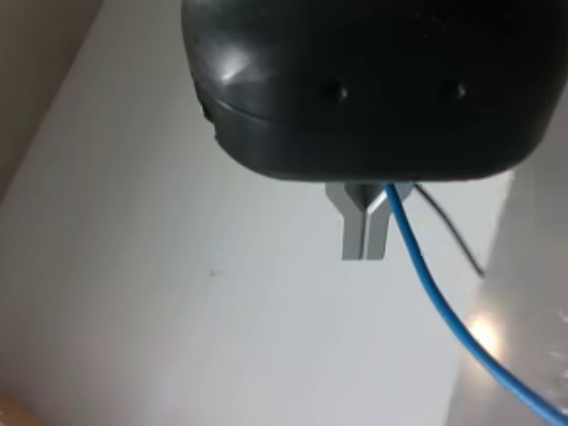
Q1. I'd like to know which is nearer the camera: the spot at (286, 368) or the spot at (487, 338).
A1. the spot at (487, 338)

Q2. please estimate depth for the spot at (144, 105)
A2. 1.90 metres

Q3. Compute the depth of the spot at (174, 134) in camera coordinates.
A3. 1.74 metres

Q4. Tell me which of the spot at (419, 338) and the spot at (98, 244) is more distant from the lens.
A4. the spot at (98, 244)

Q5. What's the camera's distance to the spot at (233, 377)?
A5. 1.24 metres

Q6. Next, the distance between the spot at (286, 368) and the spot at (174, 134).
A6. 0.89 metres

